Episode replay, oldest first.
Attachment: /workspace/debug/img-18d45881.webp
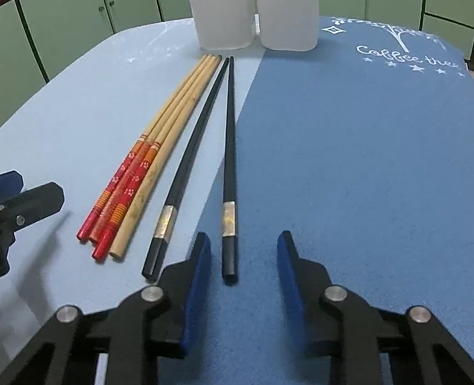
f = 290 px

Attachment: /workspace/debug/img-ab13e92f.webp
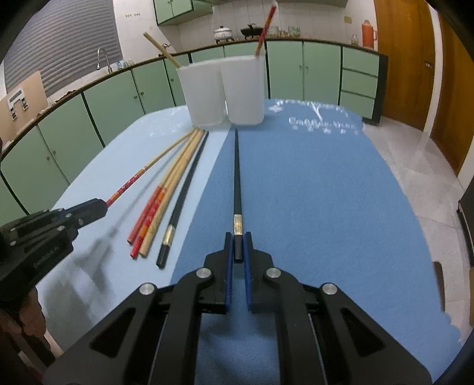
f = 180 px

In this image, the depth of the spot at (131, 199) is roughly 20.2 cm.
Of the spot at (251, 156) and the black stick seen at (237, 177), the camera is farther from the spot at (251, 156).
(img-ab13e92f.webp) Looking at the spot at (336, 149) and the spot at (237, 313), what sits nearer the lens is the spot at (237, 313).
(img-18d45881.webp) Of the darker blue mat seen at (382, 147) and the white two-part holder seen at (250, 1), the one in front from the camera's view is the darker blue mat.
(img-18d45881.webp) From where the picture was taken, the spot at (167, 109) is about 21.5 cm away.
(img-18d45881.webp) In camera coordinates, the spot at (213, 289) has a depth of 12.0 cm.
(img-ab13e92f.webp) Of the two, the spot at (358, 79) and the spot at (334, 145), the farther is the spot at (358, 79).
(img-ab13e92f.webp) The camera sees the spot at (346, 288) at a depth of 10.4 cm.
